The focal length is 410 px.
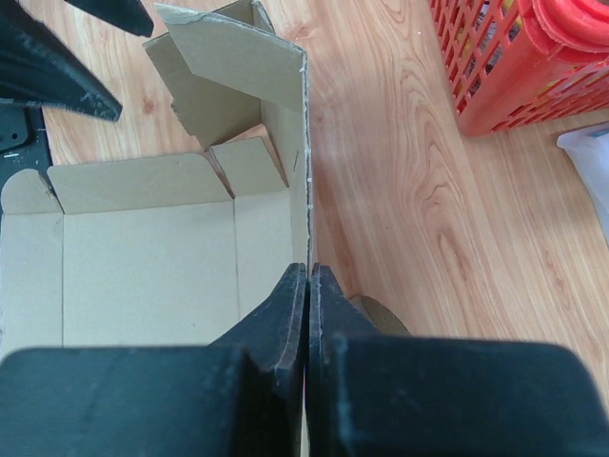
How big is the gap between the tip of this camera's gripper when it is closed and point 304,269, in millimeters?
13

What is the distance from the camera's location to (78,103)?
0.685 feet

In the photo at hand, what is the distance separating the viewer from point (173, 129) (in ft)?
1.354

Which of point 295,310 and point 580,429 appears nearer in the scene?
point 580,429

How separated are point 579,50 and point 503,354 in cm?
17.4

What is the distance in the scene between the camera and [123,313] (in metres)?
0.388

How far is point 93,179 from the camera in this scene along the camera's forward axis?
1.225ft

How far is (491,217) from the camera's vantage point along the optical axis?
370 mm

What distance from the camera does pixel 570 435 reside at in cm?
2.9

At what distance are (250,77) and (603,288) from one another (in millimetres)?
358

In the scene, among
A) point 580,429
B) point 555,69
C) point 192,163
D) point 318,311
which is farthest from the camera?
point 192,163

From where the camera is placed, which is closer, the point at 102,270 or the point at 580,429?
the point at 580,429

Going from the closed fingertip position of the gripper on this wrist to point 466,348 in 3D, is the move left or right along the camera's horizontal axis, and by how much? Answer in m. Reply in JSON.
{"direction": "right", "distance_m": 0.018}

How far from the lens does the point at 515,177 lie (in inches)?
14.58

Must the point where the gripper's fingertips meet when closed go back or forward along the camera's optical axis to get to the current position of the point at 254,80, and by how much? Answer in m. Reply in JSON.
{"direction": "forward", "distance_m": 0.022}

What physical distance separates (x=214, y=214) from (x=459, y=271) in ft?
0.764

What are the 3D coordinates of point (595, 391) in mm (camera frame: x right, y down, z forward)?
(23, 13, 32)

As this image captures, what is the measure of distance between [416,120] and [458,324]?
19.2 centimetres

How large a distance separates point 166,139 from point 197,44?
0.270 m

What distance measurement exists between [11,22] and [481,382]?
21.4cm

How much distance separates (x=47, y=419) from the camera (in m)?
0.031

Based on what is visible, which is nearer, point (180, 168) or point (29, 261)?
point (180, 168)

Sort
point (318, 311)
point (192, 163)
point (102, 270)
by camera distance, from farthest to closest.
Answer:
point (102, 270) → point (192, 163) → point (318, 311)

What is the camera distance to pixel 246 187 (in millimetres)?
380

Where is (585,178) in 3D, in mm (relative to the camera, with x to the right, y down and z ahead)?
(242, -43, 346)

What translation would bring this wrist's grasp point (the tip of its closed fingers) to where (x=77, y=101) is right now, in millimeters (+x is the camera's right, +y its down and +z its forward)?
(-111, -82, 58)

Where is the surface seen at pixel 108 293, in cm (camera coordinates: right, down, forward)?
(-18.7, 6.2, 39.1)
